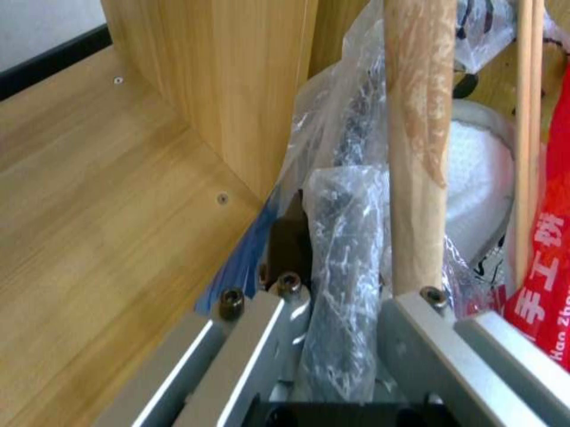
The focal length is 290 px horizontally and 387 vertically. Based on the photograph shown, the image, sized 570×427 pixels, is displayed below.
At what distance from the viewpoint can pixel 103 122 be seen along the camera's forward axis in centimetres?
41.8

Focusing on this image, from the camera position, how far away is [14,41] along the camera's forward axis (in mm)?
490

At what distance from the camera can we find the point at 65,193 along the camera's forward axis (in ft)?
1.188

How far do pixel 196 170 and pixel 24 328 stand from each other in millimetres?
222

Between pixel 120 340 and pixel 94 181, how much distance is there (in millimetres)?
171

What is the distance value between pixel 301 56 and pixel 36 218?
343 millimetres

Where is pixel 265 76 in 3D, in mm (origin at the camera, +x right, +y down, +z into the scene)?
(-17, -100, 276)

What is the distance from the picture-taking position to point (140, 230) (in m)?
0.349

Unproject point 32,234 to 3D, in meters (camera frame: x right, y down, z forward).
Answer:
(-0.293, 0.016, 0.335)

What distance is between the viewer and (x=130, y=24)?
41.9 centimetres

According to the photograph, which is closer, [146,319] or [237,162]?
[146,319]

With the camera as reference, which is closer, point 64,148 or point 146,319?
point 146,319

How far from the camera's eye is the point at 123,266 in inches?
12.92

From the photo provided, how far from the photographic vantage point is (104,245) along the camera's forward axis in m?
0.337

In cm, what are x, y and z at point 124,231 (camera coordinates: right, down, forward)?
(-19.1, 1.4, 34.7)

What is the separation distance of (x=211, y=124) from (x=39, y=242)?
22.5 cm

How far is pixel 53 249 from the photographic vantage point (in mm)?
329

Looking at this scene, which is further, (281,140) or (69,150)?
(69,150)

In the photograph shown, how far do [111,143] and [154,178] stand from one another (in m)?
0.081

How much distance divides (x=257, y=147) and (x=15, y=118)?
0.357 m

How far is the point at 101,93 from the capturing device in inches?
17.41
